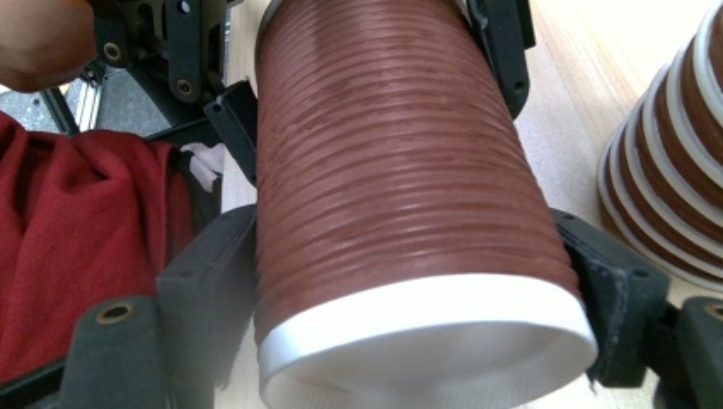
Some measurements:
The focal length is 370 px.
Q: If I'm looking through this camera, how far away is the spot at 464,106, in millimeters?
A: 73 millimeters.
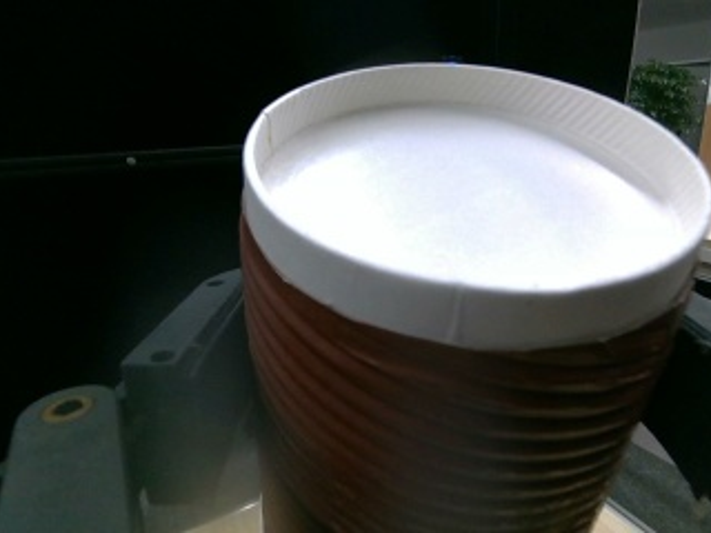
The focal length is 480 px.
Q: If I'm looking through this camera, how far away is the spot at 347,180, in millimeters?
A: 76 millimeters.
